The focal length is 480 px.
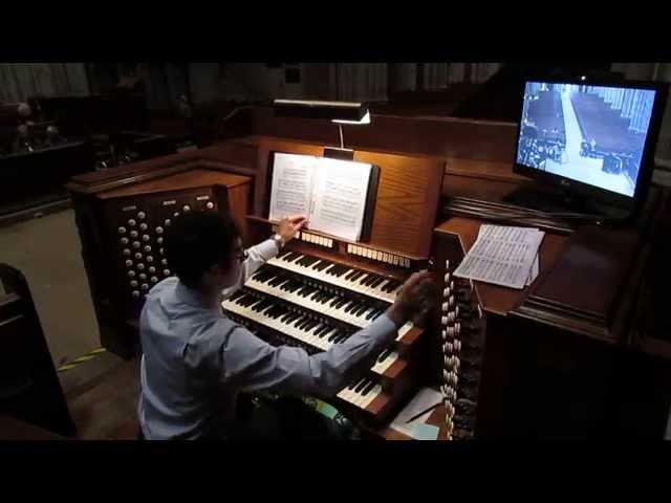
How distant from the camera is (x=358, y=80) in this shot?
7.25 m

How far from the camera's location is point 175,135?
303 inches

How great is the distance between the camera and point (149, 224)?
271 cm

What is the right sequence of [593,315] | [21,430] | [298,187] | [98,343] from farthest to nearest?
[98,343], [298,187], [21,430], [593,315]

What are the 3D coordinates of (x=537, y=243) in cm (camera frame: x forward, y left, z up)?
(170, -72, 3)

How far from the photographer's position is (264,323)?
2500 millimetres

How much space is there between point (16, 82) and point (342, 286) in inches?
367

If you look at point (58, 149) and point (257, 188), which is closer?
point (257, 188)

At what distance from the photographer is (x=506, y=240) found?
174cm

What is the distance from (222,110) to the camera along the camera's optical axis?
21.2 feet

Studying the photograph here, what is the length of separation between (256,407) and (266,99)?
26.7 ft

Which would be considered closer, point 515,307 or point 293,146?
point 515,307

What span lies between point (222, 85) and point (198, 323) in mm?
9187

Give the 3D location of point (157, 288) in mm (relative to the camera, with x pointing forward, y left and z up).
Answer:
(1734, 648, -136)

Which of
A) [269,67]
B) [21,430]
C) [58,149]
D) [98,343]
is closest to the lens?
[21,430]

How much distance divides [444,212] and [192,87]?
9.38 meters

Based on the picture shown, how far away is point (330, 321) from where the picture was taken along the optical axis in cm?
240

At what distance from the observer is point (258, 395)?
6.99ft

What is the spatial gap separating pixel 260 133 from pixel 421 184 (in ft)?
5.98

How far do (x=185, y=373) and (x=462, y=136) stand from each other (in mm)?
1982

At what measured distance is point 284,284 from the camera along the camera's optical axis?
8.68ft

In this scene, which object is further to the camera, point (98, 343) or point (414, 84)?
point (414, 84)

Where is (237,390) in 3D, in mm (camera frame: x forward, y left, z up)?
(1574, 324, -460)
